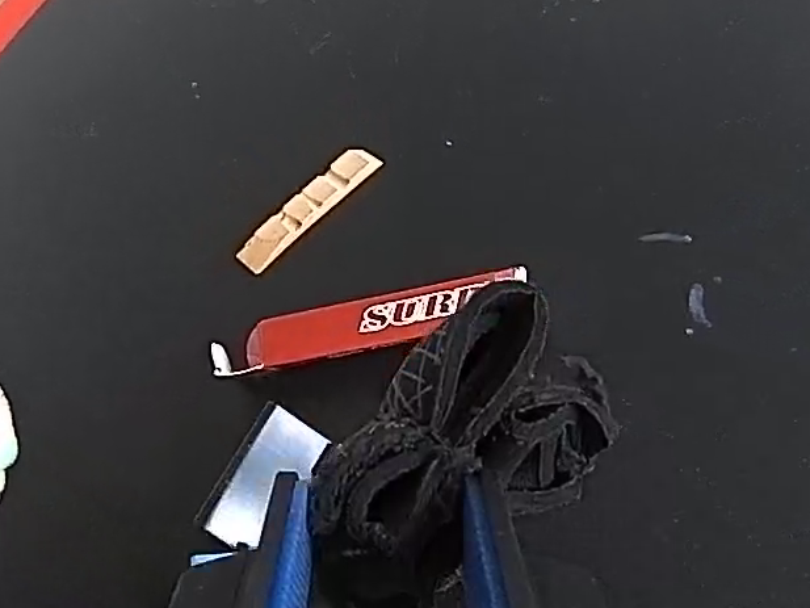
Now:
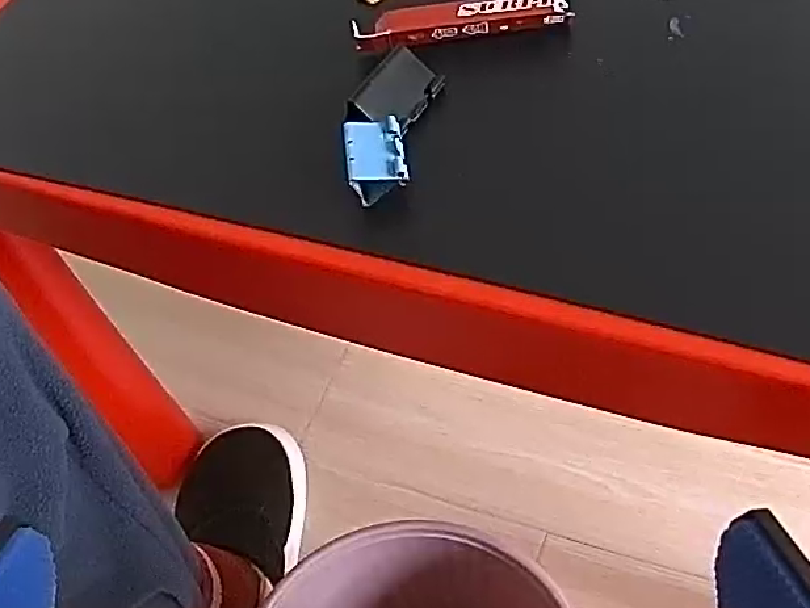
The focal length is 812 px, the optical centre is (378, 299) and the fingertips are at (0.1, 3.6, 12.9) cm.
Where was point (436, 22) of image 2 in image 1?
[330, 347]
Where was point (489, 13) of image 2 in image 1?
[406, 324]
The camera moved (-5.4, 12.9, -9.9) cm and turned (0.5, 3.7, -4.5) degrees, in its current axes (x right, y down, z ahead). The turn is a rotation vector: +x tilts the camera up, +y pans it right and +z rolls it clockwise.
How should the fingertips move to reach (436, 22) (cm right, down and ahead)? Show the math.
Same point in image 1: (330, 347)
Lens distortion: small
Corrected for the turn = (330, 347) rotated by (-0.5, -3.7, 4.5) degrees = (273, 348)
Disparity in y = 348 - 22 = 326 px
Pixels from centre = 348 - 299 = 49 px
Depth = (focal length * move down - pixels from centre * move ahead) / disparity = (812 * 12.9 - 49 * (-9.9)) / 326 = (10474.8 - (-485.1)) / 326 = 10959.9 / 326 = 33.6 cm
Right of the camera ~ 2.5 cm
Down from the camera ~ -12.0 cm
Offset = (right, down, depth) - fingertips = (2.5, -12.0, 33.6) - (0.1, 3.6, 12.9) = (2.4, -15.6, 20.7) cm
Between the fingers? no
